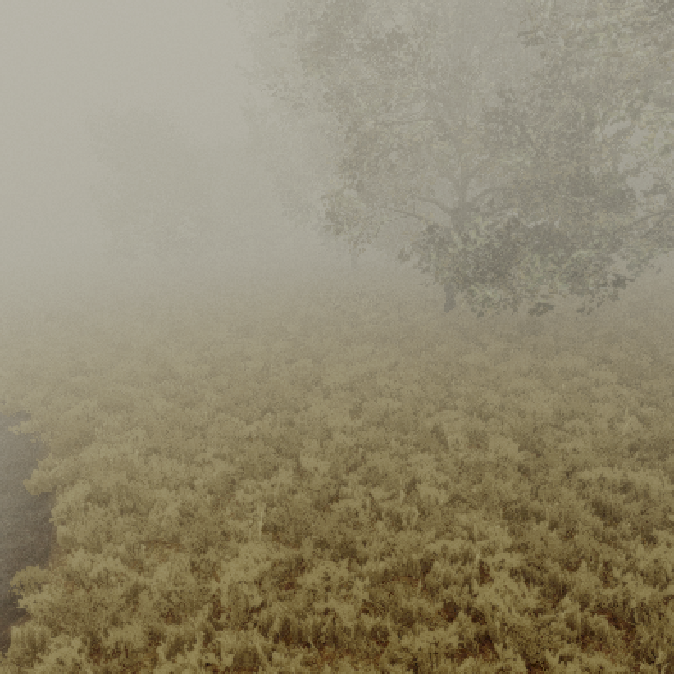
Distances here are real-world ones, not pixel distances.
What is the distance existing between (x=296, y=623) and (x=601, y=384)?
10416 millimetres

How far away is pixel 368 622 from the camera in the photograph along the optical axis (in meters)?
5.53

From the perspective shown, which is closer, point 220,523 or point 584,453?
point 220,523

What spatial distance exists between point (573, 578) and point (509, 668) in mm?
1729

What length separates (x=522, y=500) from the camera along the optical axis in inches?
317

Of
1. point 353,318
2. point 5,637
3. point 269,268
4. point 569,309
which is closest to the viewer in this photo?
point 5,637

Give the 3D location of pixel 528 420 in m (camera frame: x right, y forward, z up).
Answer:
(3.39, 9.89, -1.56)

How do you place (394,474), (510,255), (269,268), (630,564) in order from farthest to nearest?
(269,268) > (510,255) > (394,474) > (630,564)

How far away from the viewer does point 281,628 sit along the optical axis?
544cm

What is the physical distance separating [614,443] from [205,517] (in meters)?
7.42

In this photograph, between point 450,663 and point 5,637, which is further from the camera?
point 5,637

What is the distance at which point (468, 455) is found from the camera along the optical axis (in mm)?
9800

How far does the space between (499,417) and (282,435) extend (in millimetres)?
4696

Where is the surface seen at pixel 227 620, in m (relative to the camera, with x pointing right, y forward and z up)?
(-1.20, 5.37, -3.12)

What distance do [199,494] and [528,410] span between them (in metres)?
6.72

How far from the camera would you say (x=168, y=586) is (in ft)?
19.2

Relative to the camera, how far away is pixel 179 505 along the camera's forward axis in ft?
23.8

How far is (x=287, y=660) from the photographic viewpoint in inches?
194

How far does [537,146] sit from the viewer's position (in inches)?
656

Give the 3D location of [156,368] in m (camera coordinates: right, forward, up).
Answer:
(-5.10, 14.22, -0.90)

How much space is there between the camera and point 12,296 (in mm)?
30586

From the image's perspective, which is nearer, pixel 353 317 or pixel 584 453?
pixel 584 453

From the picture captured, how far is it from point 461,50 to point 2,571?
21445 mm
